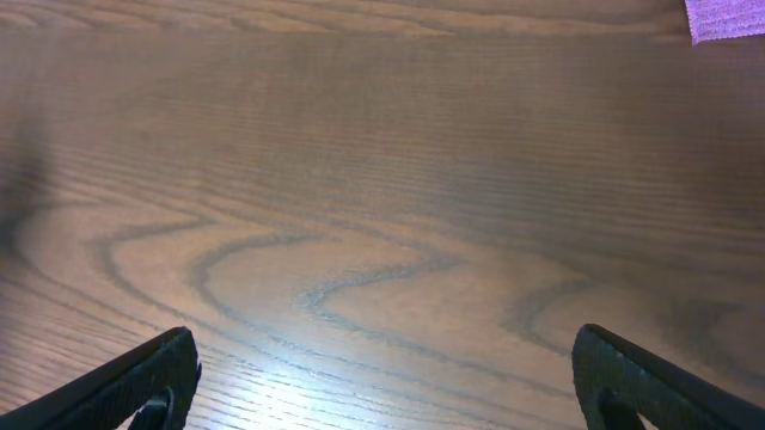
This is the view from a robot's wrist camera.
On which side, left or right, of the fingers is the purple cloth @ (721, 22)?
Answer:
right
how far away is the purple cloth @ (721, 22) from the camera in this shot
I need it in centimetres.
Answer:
25.7
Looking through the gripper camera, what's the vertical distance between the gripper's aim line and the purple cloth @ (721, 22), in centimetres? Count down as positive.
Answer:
-8.1
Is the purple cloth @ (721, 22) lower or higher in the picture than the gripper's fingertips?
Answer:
higher
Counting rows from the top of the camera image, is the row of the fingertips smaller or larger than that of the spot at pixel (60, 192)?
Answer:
larger
